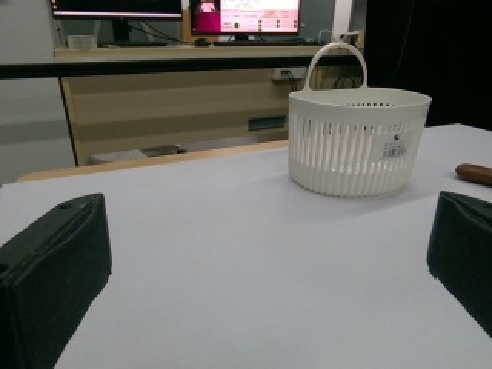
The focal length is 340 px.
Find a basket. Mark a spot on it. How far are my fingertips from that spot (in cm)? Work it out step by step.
Where the fingertips would meet: pixel (261, 206), depth: about 11.4 cm
Basket: pixel (355, 126), depth: about 33.2 cm
Forward = object depth - fingertip depth = 33.2 - 11.4 = 21.8 cm
Right of the fingertips: about 11.3 cm
Down from the fingertips: about -6.5 cm
Straight-line distance = sqrt(forward^2 + right^2 + down^2) = sqrt(21.8^2 + 11.3^2 + (-6.5)^2) = 25.4 cm
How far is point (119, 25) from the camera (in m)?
1.684
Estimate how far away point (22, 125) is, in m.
1.240
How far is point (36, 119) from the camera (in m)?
1.255
